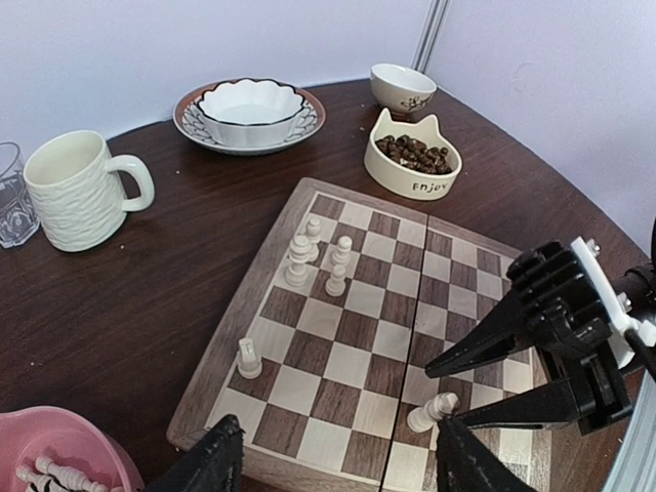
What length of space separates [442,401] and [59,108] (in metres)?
0.542

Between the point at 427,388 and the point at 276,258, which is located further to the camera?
the point at 276,258

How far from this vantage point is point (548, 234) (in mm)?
436

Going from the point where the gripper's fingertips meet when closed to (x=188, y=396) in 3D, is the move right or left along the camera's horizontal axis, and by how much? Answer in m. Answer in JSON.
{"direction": "left", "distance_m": 0.103}

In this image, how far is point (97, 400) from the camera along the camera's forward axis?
0.206 m

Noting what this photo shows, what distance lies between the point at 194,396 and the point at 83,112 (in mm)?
420

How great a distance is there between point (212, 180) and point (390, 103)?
32.7 cm

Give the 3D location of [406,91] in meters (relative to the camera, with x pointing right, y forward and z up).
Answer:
(0.110, 0.500, 0.262)

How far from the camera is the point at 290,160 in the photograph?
42.5cm

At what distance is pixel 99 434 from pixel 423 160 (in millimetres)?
455

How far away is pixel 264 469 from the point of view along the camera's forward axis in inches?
7.32

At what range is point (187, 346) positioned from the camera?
0.252 m

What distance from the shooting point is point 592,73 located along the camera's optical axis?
1.533 ft

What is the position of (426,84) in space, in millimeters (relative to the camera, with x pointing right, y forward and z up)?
(159, 547, 304)

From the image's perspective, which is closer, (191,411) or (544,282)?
(544,282)

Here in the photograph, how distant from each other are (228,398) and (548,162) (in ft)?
2.390

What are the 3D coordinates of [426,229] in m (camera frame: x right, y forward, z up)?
(0.093, 0.349, 0.028)

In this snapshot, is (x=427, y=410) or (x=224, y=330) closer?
(x=427, y=410)

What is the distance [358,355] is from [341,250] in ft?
0.288

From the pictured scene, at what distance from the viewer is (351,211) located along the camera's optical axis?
34.6cm

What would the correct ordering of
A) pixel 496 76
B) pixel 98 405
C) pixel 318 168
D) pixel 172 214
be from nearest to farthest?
1. pixel 98 405
2. pixel 172 214
3. pixel 318 168
4. pixel 496 76

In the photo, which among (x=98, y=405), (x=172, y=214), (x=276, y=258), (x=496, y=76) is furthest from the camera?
(x=496, y=76)

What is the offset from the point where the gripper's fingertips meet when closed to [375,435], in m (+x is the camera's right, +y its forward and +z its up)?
(0.025, 0.119, -0.068)

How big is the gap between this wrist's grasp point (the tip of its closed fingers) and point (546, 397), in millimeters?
111

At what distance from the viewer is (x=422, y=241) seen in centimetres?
33.8

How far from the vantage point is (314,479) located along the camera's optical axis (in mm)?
187

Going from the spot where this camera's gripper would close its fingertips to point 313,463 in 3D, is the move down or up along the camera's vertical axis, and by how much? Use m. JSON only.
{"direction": "down", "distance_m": 0.080}
